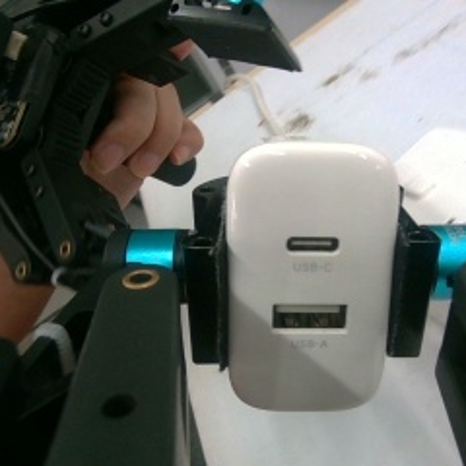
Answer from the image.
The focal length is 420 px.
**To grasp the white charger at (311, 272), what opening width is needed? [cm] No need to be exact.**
3 cm

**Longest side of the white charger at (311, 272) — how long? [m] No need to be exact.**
0.06 m

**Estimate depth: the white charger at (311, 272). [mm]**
88 mm

